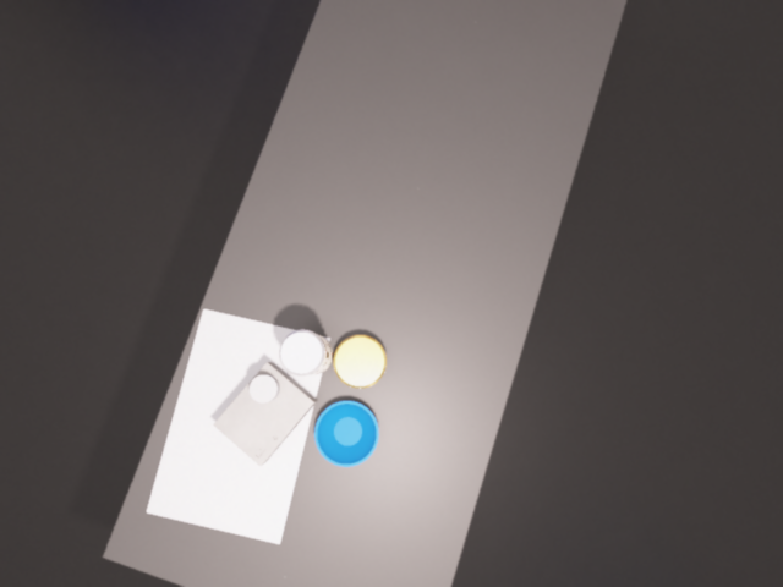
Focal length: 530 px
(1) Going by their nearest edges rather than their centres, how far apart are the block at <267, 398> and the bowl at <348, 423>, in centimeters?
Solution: 1.9 centimeters
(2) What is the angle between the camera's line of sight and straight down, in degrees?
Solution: 8 deg
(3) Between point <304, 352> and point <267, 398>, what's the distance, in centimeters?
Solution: 10.1 centimeters
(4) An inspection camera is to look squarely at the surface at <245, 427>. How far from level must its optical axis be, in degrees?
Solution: 90 deg
